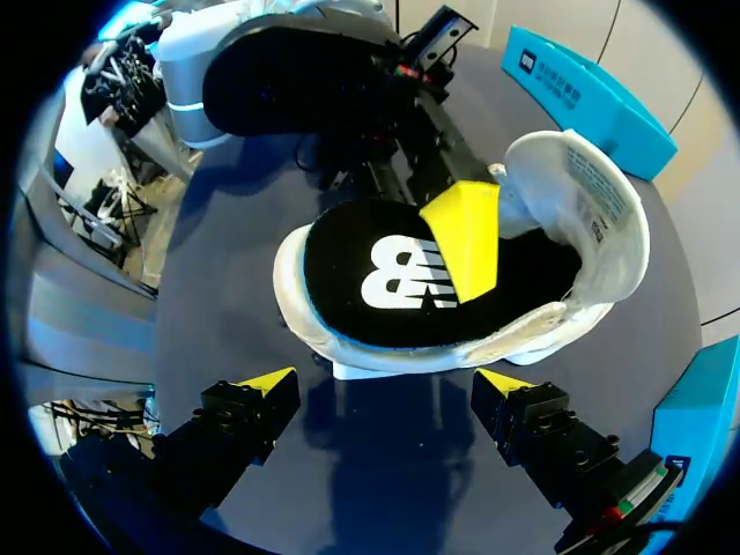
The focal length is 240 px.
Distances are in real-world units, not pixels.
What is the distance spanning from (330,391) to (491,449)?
147 mm

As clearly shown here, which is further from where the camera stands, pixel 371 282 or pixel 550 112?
pixel 550 112

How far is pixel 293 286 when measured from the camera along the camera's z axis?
86 millimetres

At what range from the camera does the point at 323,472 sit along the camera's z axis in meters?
0.156

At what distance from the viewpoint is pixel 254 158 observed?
0.269 meters

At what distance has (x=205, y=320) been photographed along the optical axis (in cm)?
20.0

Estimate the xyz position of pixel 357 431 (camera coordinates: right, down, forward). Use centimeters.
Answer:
(-2.3, 11.8, 16.9)

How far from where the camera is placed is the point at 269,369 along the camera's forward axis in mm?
186

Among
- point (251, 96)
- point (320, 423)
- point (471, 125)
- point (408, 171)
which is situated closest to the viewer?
point (251, 96)

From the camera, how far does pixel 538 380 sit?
0.174 meters

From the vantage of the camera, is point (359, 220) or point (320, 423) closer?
point (359, 220)

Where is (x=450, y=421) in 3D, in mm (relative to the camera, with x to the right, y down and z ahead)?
(52, 110, 169)

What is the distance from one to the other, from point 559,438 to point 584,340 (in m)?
0.206

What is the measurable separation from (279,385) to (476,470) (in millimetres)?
181

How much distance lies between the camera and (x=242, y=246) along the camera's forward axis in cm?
22.4

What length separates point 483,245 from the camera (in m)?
0.078

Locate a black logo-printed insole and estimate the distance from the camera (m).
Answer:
[382,279], 0.081 m

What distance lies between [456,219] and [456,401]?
0.155 m
